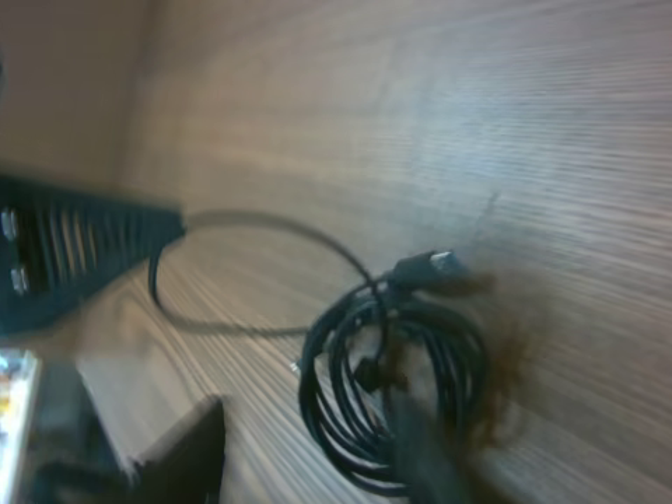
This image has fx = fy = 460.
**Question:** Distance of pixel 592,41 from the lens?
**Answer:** Somewhere near 20.8 centimetres.

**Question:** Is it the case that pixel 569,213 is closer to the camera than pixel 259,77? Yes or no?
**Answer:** Yes

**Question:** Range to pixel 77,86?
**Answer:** About 71.5 centimetres from the camera.

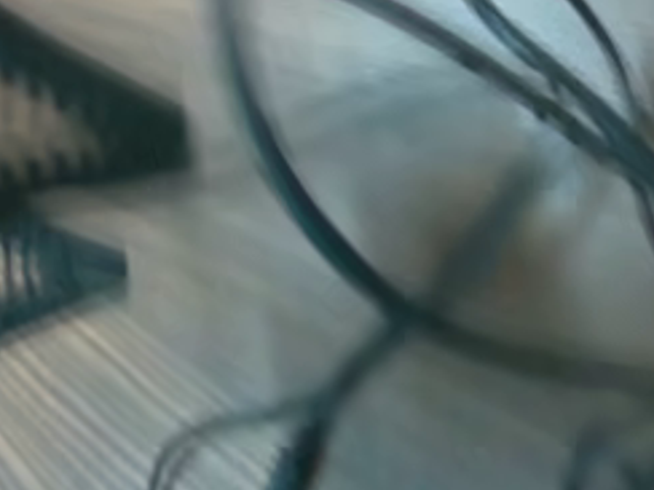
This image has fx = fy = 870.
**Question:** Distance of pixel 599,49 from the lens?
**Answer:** Somewhere near 24.2 centimetres.

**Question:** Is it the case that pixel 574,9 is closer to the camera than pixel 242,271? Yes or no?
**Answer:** Yes

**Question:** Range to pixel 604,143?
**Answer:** About 23.9 centimetres from the camera.

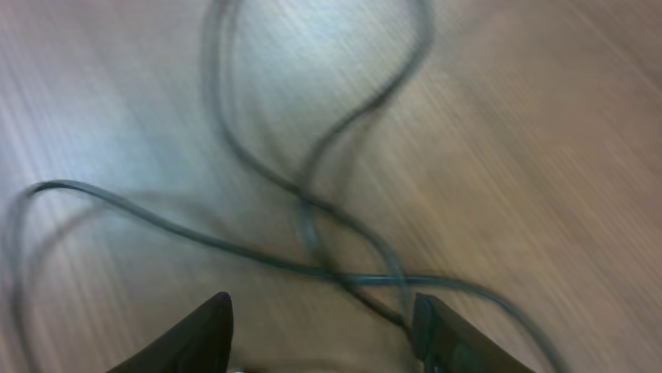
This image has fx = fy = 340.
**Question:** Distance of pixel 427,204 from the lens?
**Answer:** Somewhere near 13.8 centimetres.

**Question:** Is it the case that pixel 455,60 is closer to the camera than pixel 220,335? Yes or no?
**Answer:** No

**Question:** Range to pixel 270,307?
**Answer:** About 14.3 centimetres from the camera.

